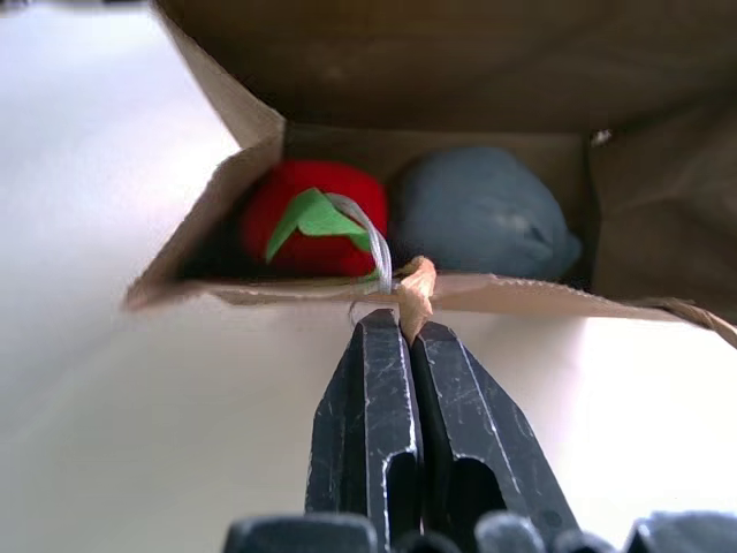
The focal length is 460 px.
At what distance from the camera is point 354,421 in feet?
0.20

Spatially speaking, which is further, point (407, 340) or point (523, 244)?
point (523, 244)

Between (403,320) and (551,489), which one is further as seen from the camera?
(403,320)

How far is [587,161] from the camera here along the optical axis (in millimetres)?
218

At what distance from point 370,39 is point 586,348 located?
0.558 ft

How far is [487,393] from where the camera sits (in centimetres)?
6.6

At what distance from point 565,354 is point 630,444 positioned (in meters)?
0.05

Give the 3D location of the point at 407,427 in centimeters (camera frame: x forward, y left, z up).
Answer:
(6.0, -0.6, -2.0)

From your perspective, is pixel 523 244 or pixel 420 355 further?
pixel 523 244

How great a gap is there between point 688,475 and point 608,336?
0.215ft

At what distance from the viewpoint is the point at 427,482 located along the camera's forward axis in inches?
2.41

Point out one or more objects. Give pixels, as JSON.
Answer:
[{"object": "red chili toy", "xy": [312, 213]}, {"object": "grey ball toy", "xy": [483, 219]}]

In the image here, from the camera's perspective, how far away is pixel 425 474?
6.1 centimetres

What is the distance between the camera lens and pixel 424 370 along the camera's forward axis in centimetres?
7.1

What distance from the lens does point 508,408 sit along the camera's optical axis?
6.4cm

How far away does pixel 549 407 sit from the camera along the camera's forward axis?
0.20m

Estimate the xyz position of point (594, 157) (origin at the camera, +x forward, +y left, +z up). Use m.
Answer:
(0.216, -0.112, 0.057)
